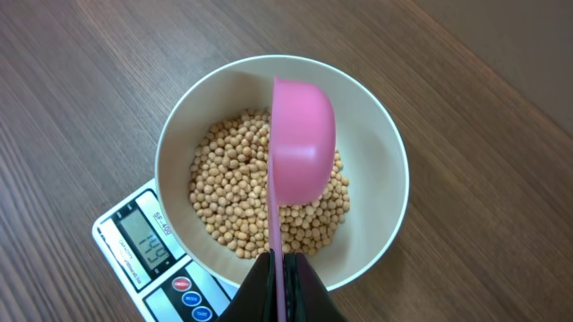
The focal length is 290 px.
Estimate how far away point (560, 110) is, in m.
0.363
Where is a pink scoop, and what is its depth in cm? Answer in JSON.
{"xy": [303, 133], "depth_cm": 13.0}
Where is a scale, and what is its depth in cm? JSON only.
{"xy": [175, 292], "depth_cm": 23.1}
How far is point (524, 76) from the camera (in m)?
0.378
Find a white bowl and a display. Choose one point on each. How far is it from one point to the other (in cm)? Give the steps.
White bowl: pixel (234, 89), depth ≈ 22.7 cm
Display: pixel (152, 250), depth ≈ 23.9 cm
Gap in the image plane ≈ 14.8 cm
Depth gap = 23.9 − 22.7 = 1.2 cm
Distance = √(gap in the image plane² + depth gap²) = √(14.8² + 1.2²) = 14.8 cm
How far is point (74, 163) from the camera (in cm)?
27.5
